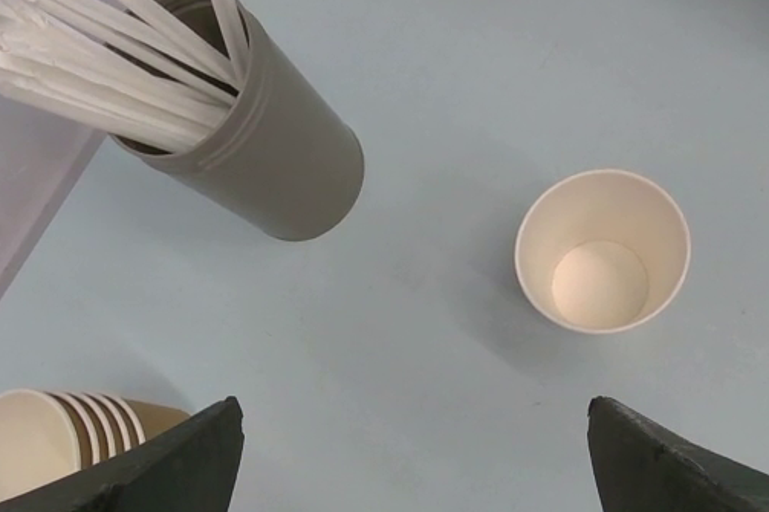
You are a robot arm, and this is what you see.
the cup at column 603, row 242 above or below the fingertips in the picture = above
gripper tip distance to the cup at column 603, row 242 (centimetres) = 28.8
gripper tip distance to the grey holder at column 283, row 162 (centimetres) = 26.1
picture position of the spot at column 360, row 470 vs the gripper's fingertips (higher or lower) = lower
